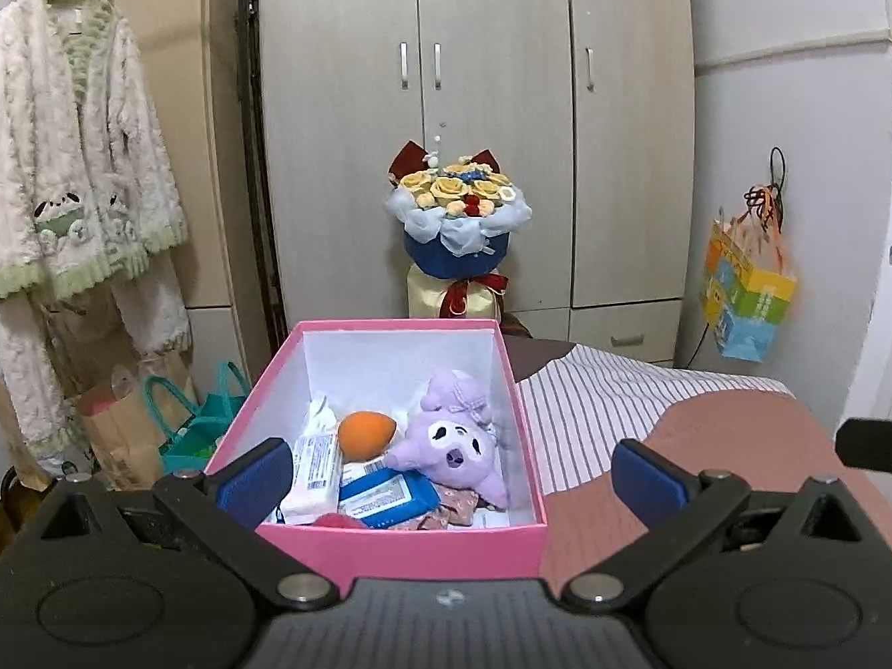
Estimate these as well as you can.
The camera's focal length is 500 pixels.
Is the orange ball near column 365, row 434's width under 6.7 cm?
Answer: Yes.
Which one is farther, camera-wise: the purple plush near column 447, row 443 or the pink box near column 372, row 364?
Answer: pink box
